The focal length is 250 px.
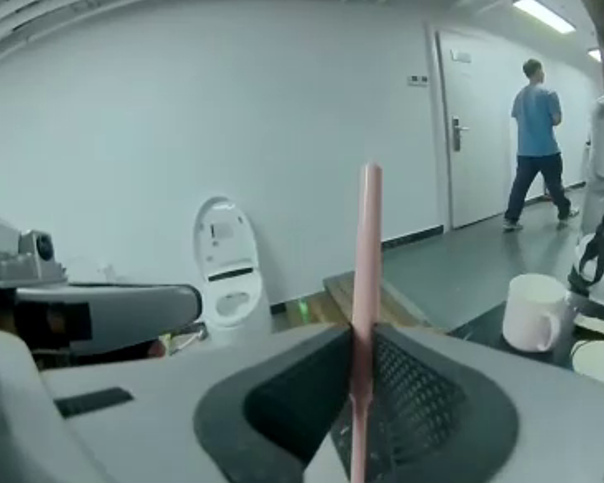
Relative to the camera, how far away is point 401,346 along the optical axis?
87mm

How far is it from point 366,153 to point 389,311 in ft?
4.059

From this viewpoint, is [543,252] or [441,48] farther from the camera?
[441,48]

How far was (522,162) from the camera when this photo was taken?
1675mm

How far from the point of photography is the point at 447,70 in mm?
1725

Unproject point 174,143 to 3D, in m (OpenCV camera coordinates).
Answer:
(-0.924, -0.655, 1.665)

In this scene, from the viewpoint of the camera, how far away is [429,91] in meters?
1.787

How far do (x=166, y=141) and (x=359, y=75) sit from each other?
1543 millimetres

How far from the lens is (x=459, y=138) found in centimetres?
192.7

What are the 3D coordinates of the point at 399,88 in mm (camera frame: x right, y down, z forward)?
(782, -1299, 1753)

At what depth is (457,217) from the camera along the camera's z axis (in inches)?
85.56

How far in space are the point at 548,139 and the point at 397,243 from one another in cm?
174.7

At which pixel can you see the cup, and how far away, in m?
(532, 316), 0.241 m

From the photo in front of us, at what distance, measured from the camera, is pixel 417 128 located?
6.149 feet

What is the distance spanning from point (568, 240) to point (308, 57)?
266.4cm

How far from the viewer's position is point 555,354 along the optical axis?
233 mm

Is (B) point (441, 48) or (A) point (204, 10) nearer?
(A) point (204, 10)

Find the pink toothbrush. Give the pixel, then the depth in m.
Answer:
[364,300], 0.114 m
